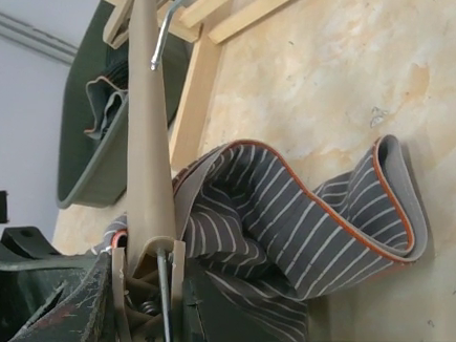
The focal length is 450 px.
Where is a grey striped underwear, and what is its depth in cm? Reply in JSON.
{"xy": [288, 242], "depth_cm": 19.8}
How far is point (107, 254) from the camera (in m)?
0.143
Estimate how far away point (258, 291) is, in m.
0.202
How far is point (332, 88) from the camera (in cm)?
28.3
